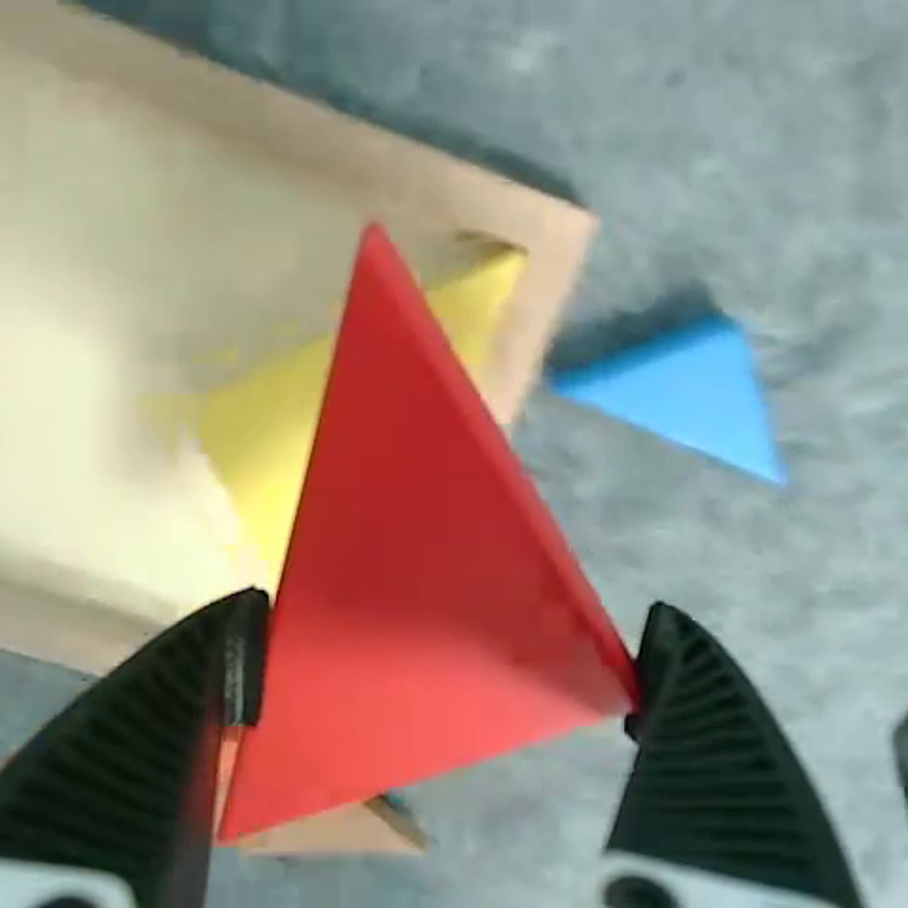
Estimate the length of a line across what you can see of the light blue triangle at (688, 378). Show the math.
Physical size ≈ 2.3 cm
Opposite edges: (665, 436), (713, 319)
Size in pixels = √((713 − 665)² + (436 − 319)²) = 126 px
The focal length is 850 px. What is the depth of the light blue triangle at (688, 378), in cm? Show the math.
Depth = focal length × physical size / size in pixels = 850 × 2.3 / 126 = 15.5 cm
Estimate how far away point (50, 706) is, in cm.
19.6
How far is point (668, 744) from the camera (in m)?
0.092
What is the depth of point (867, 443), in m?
0.167
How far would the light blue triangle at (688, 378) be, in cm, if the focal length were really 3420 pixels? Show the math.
Depth = focal length × physical size / size in pixels = 3420 × 2.3 / 126 = 62.4 cm
